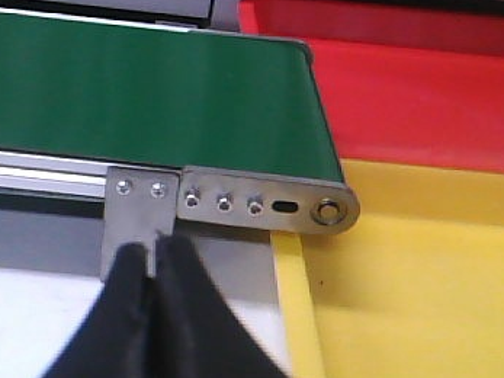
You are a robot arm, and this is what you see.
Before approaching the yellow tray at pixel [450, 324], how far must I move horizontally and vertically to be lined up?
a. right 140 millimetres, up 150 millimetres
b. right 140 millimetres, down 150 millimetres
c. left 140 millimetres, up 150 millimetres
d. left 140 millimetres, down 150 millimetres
b. right 140 millimetres, down 150 millimetres

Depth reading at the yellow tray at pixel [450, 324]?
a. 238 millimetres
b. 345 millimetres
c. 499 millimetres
b. 345 millimetres

